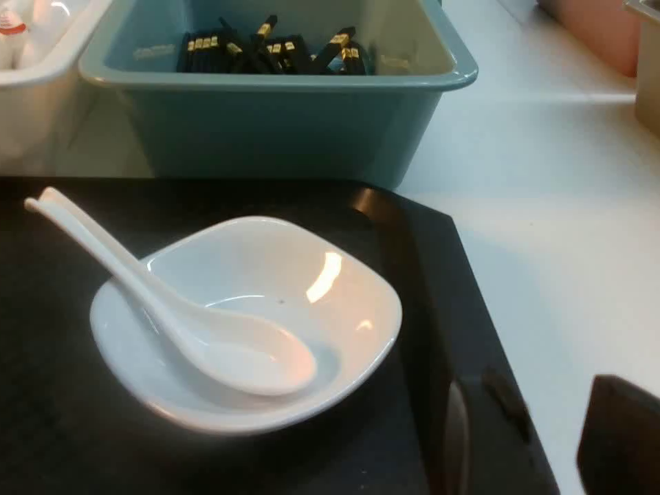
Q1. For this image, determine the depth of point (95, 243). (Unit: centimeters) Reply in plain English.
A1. Seen from the camera, point (95, 243) lies at a depth of 28.4 cm.

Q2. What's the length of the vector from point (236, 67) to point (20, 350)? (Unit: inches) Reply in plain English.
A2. The vector from point (236, 67) to point (20, 350) has a length of 12.1 in.

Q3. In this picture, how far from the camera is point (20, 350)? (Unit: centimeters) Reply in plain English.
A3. The distance from the camera to point (20, 350) is 29.0 cm.

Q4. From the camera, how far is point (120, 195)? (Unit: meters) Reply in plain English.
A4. Relative to the camera, point (120, 195) sits at a depth of 0.386 m.

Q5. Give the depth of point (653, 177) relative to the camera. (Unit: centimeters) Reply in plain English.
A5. Measured from the camera, point (653, 177) is 44.1 cm away.

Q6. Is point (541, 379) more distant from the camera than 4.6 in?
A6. Yes

